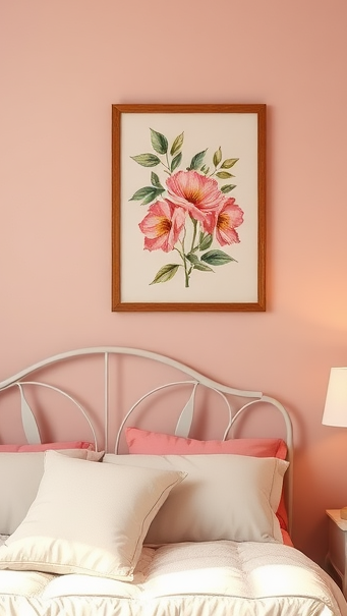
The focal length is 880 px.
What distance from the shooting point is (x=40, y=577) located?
2.54 m

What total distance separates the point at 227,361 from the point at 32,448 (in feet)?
2.84

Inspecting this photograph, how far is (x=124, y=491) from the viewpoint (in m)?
2.78

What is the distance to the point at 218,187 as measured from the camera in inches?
143

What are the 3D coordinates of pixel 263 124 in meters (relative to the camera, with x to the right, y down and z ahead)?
(0.37, -0.76, 3.63)

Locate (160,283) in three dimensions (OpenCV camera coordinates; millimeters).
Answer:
(-54, -101, 3633)

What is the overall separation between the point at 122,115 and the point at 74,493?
164 cm

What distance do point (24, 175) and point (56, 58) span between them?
0.51m

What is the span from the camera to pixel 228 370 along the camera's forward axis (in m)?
3.63

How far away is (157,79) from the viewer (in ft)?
12.1

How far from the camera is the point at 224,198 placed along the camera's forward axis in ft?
11.9

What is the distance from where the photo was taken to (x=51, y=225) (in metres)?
3.66

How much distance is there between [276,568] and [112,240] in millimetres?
1608

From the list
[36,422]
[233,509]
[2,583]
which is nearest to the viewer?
[2,583]

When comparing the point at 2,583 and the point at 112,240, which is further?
the point at 112,240

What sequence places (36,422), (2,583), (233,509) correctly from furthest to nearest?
(36,422)
(233,509)
(2,583)

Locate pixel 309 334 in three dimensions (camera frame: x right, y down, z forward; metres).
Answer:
(0.57, 0.11, 3.63)

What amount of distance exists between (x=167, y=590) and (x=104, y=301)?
5.03 feet

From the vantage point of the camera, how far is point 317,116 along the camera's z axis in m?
3.66

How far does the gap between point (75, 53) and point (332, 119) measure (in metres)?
1.10

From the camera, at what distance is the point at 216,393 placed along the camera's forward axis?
3621 millimetres

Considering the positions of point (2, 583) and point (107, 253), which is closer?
point (2, 583)

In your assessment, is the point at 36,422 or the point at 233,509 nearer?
the point at 233,509
